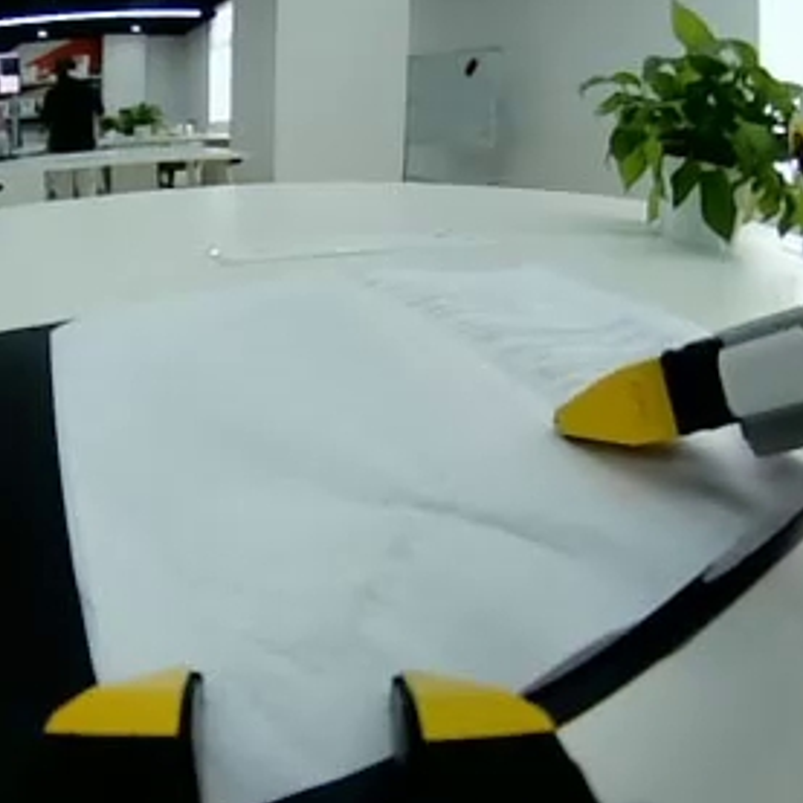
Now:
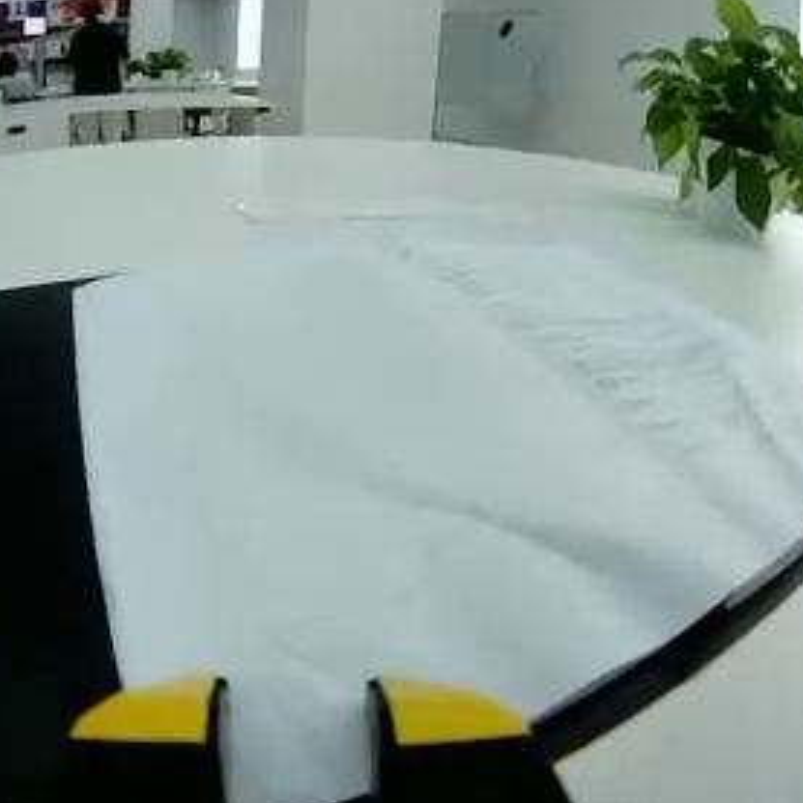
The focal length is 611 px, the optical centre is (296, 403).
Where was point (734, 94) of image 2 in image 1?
[694, 110]
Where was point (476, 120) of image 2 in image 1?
[445, 159]
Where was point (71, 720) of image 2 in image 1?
[46, 715]
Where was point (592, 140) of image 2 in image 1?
[559, 171]
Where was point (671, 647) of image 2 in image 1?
[652, 620]
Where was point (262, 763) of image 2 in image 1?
[237, 753]
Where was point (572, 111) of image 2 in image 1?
[538, 144]
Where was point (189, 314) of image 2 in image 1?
[163, 347]
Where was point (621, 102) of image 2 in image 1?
[586, 130]
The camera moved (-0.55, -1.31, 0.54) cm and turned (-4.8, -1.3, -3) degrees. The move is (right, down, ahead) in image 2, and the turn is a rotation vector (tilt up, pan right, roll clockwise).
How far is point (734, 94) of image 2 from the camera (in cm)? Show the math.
In image 1: (694, 110)
Lens distortion: too large to triangulate
Depth by eye ≈ 60.1 cm
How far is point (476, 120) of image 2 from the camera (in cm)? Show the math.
In image 1: (445, 159)
Lens distortion: too large to triangulate
Depth by eye ≈ 330.6 cm
